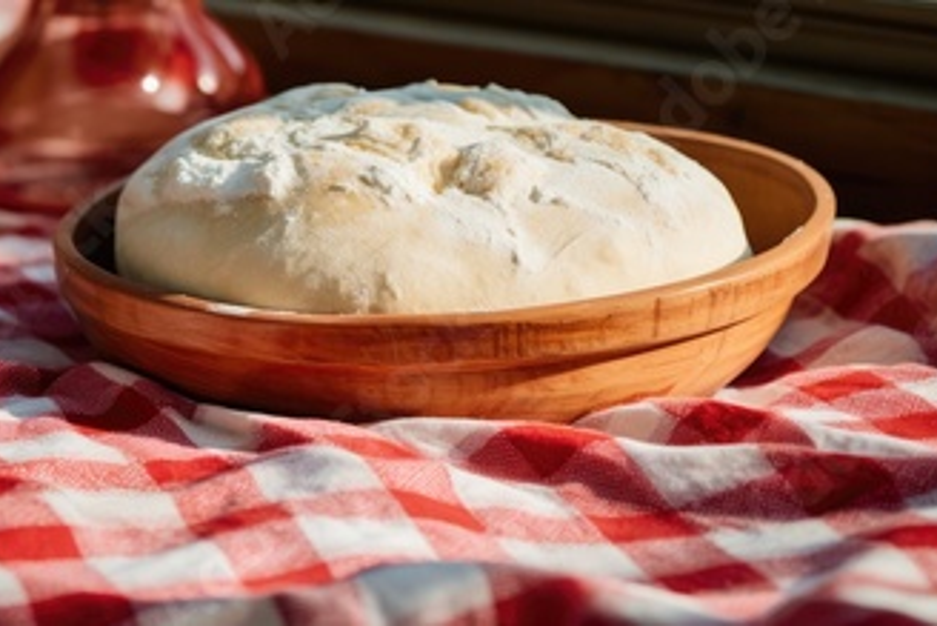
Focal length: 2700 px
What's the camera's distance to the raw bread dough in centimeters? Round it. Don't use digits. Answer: ninety-four centimetres
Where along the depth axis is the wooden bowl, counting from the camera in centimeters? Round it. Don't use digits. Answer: ninety-one centimetres
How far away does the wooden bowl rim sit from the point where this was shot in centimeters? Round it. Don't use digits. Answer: ninety-one centimetres
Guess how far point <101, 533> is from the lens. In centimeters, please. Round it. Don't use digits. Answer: eighty-seven centimetres
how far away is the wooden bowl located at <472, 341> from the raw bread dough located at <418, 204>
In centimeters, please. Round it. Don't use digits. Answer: six centimetres
